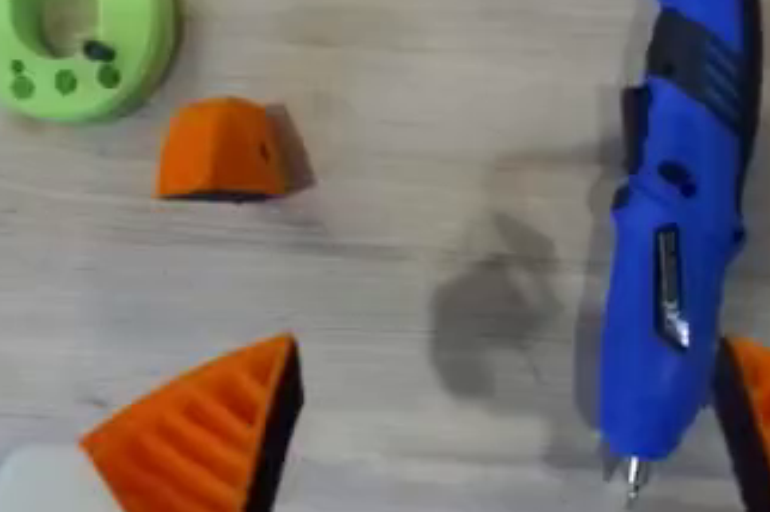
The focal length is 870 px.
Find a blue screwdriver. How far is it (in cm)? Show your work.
Position in the image: (694, 101)
Edges: (614, 221), (745, 232)
Span in the image = √((745 - 614)² + (232 - 221)²) = 131 px
Physical span ≈ 5.3 cm
Depth = focal length · physical span / span in the image = 870 · 5.3 / 131 = 35.2 cm
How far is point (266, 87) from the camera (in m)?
0.382
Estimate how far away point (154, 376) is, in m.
0.402
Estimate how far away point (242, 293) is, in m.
0.394
